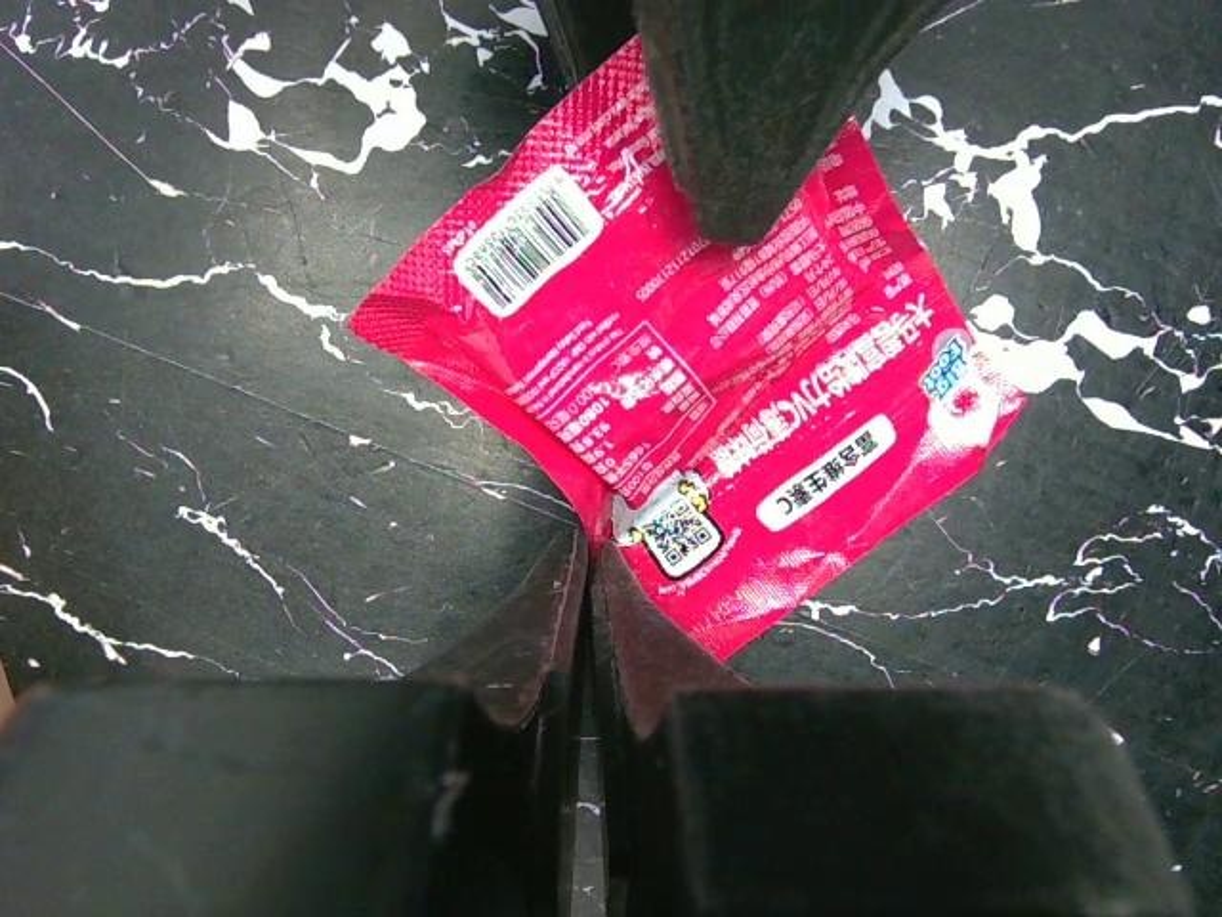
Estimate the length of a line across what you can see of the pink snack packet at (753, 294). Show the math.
Physical size ≈ 7.6 cm
Edges: (567, 497), (875, 163)
Size in pixels = √((875 - 567)² + (497 - 163)²) = 454 px
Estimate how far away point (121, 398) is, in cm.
15.1
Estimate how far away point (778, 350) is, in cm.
13.3
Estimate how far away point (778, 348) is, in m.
0.13
